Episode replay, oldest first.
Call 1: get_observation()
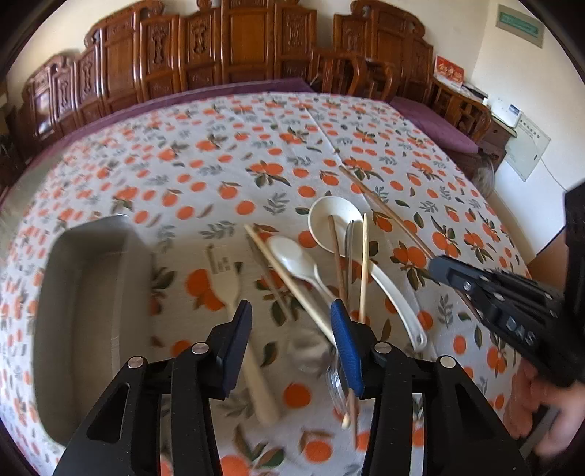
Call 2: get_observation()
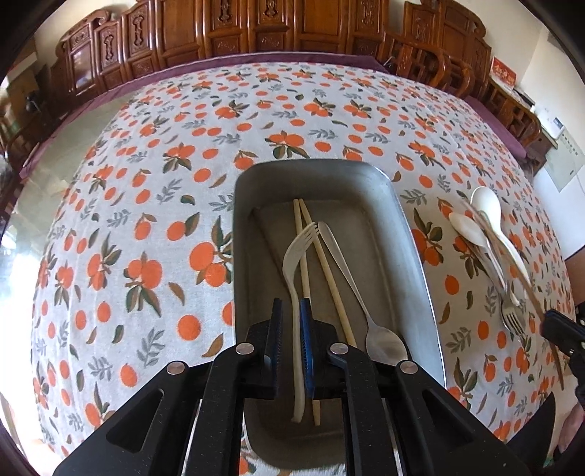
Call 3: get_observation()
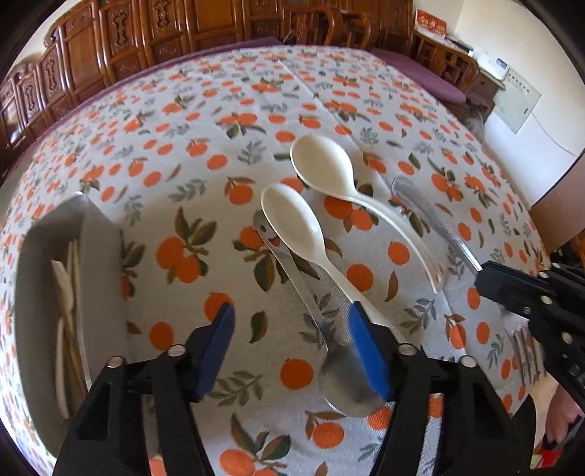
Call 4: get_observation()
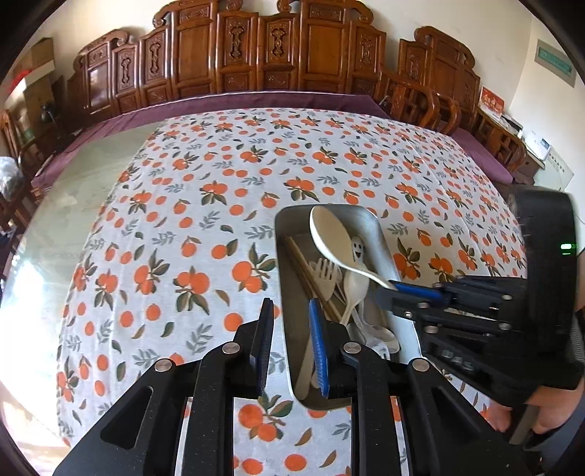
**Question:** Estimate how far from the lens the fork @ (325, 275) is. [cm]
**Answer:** Roughly 25.9 cm.

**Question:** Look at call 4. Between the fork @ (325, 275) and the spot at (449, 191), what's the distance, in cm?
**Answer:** Estimated: 37.4 cm.

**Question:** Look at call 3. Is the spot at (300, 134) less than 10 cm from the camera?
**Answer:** Nope.

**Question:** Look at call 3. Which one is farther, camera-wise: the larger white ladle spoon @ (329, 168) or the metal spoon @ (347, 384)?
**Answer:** The farther one is the larger white ladle spoon.

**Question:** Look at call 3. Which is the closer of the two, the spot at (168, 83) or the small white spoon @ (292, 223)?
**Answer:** Looks like the small white spoon @ (292, 223).

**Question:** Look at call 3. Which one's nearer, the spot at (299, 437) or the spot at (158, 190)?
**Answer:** The spot at (299, 437) is closest.

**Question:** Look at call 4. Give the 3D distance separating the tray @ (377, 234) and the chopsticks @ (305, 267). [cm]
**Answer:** I get 9.4 cm.

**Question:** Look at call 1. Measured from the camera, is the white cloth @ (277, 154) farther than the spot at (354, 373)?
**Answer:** Yep.

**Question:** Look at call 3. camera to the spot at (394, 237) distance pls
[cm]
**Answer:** The camera is 17.4 cm from the spot at (394, 237).

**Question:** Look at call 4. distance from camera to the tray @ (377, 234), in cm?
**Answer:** 25.2 cm, roughly.

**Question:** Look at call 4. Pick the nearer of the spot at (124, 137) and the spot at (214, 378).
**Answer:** The closer one is the spot at (214, 378).

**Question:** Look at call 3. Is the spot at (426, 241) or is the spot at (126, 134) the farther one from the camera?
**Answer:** The spot at (126, 134) lies farther out.

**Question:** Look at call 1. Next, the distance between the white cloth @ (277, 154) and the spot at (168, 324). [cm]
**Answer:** That's roughly 26.4 cm.

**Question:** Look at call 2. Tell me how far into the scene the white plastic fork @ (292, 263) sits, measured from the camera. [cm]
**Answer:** It's about 18.5 cm away.

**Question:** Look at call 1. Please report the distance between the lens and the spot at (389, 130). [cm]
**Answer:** About 41.3 cm from the camera.

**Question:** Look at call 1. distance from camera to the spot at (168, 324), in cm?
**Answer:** It's roughly 16.5 cm from the lens.

